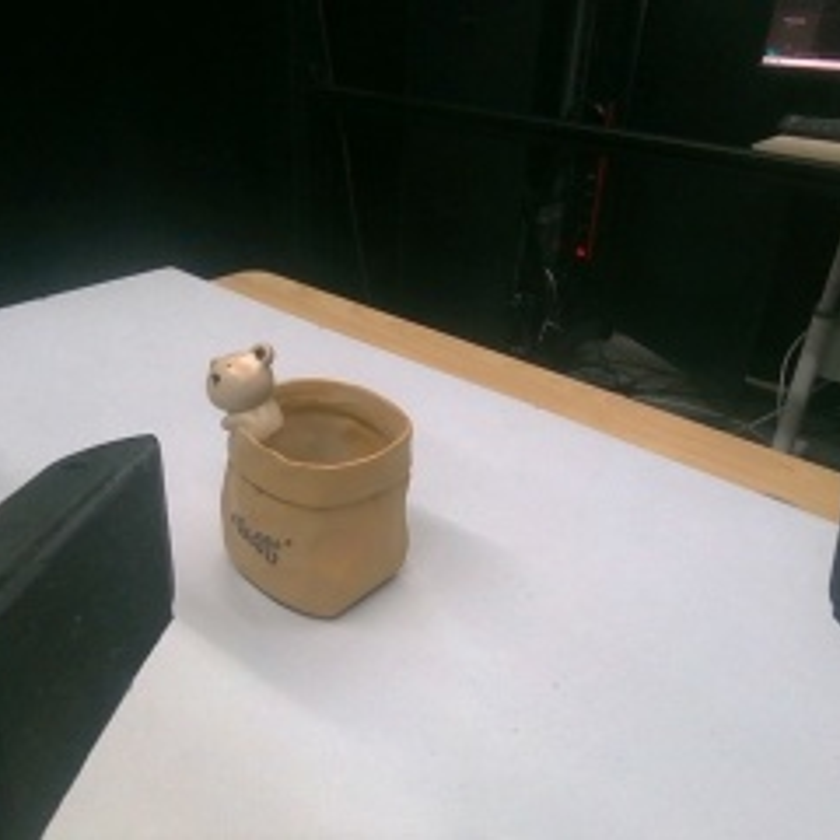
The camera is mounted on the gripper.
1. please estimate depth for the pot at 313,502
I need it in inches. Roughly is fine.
11 in
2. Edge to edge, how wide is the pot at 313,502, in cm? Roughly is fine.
8 cm
